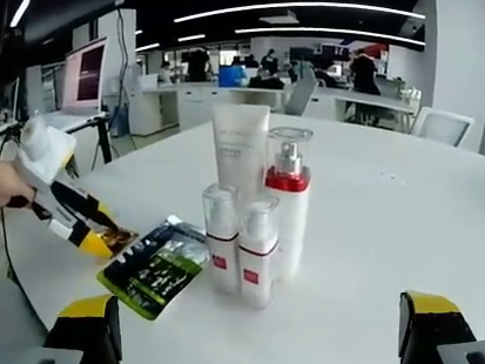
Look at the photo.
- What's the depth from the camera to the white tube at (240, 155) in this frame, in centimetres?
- 24 centimetres.
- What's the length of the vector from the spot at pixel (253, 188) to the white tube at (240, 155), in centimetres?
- 3 centimetres.
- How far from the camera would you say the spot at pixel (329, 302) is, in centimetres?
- 23 centimetres.
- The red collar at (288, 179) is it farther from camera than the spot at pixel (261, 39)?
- No.
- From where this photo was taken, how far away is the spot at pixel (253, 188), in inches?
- 9 inches.
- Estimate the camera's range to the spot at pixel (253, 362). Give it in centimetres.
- 18 centimetres.
